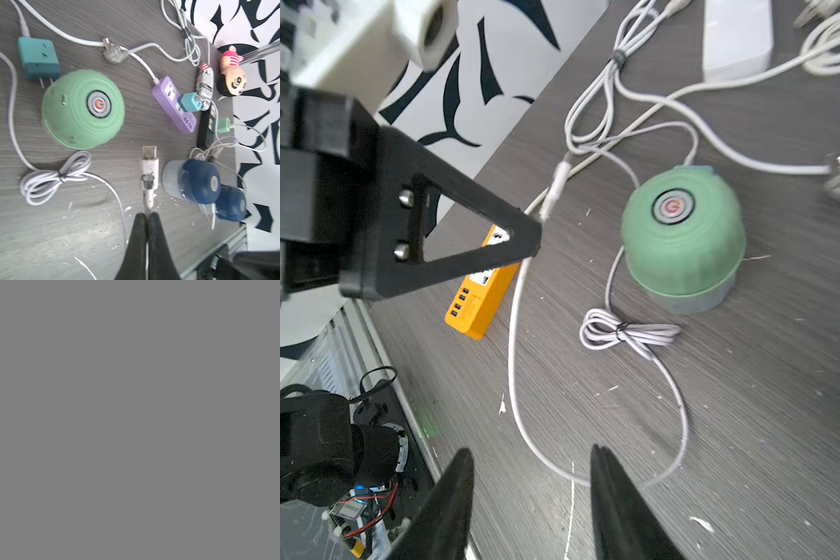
the tied coil at (x=627, y=335) from gripper fingertips (centimetres):
22
